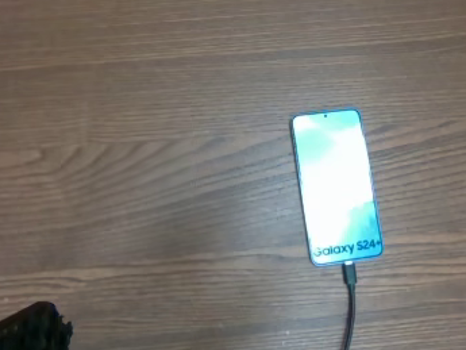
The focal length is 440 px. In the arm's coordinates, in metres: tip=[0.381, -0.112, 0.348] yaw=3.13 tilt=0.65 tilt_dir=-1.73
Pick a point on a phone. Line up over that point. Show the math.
Phone: at (332, 160)
Spot straight below the gripper: (238, 269)
Gap right in the image ~ 0.096 m
Gap up in the image ~ 0.112 m
Image right, in the arm's axes = (cos(yaw), sin(yaw)) = (cos(3.13), sin(3.13)) = (-1.000, 0.012)
Image up, in the arm's axes = (-sin(yaw), cos(yaw)) = (-0.012, -1.000)
Move = gap right * image right + gap up * image up = 0.096 * (-1.000, 0.012) + 0.112 * (-0.012, -1.000) = (-0.097, -0.111) m
Target = tip + move = (0.381, -0.112) + (-0.097, -0.111) = (0.284, -0.223) m
Length of the move = sqrt((-0.097)**2 + (-0.111)**2) = 0.147 m
Lined up before moving (within 0.02 m)? 0.147 >= 0.02, so no
